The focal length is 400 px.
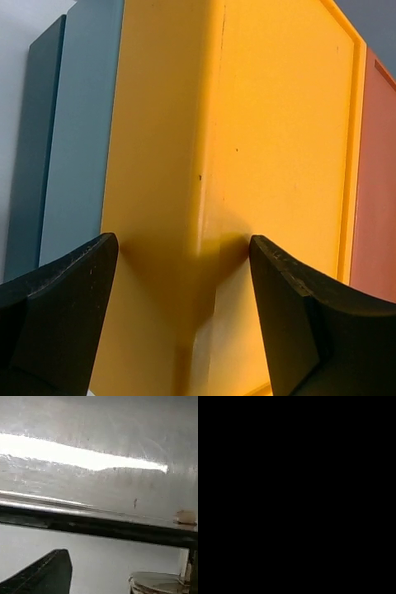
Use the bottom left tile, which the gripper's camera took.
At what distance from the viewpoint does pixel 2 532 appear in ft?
0.91

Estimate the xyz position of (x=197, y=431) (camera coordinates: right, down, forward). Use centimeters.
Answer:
(7.0, -4.5, 27.6)

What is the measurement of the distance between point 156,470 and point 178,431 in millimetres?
32

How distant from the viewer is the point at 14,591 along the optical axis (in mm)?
102

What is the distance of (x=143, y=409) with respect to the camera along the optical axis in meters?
0.28

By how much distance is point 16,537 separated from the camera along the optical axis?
0.28m

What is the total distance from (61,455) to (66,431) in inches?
0.67

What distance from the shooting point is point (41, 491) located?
27.9 cm

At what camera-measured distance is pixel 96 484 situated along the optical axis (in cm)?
27.8

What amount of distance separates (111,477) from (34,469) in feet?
0.17

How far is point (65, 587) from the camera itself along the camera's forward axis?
5.80 inches

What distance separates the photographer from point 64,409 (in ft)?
0.92

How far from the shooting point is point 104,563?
27.5 centimetres

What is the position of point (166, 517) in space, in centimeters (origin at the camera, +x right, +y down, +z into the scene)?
(4.8, 1.6, 27.5)

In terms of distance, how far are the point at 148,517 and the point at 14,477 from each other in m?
0.10

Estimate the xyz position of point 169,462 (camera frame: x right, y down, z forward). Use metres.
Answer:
(0.050, -0.023, 0.276)

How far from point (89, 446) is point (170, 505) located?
70 millimetres

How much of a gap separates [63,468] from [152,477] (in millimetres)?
62
